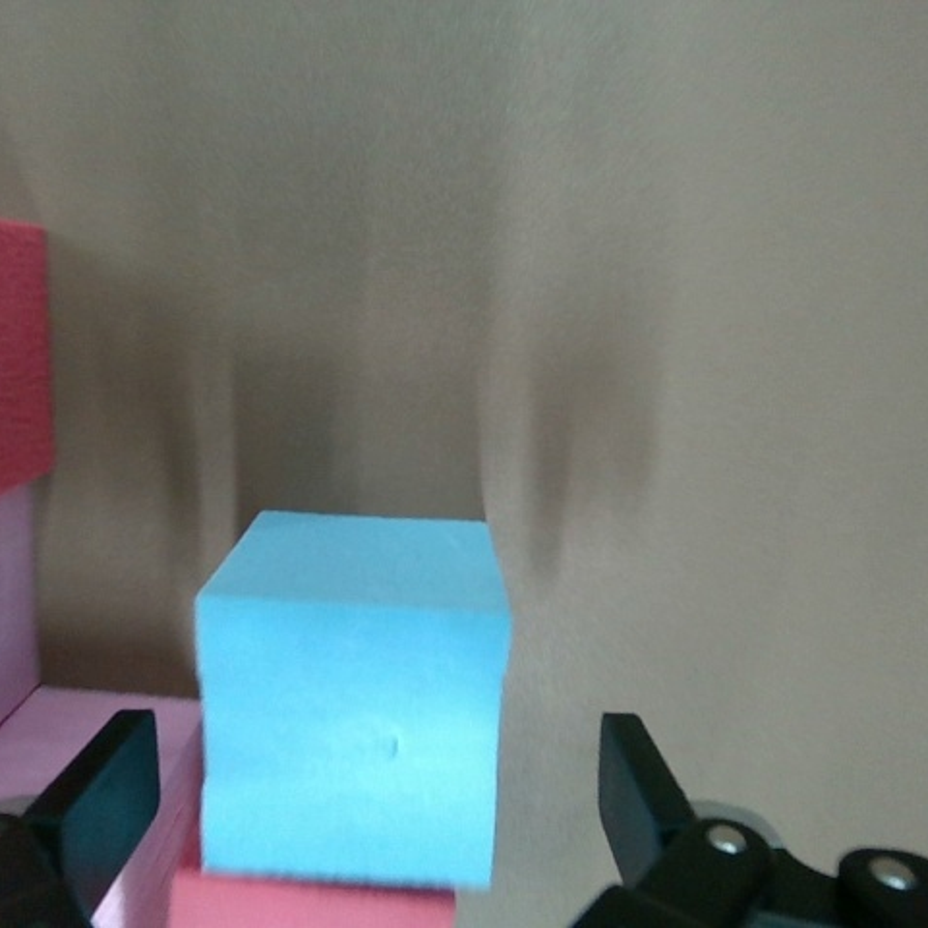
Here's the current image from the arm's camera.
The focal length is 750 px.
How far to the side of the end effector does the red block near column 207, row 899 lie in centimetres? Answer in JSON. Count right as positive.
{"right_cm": -3.6}
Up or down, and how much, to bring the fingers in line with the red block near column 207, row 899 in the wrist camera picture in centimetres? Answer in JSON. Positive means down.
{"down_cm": 2.7}
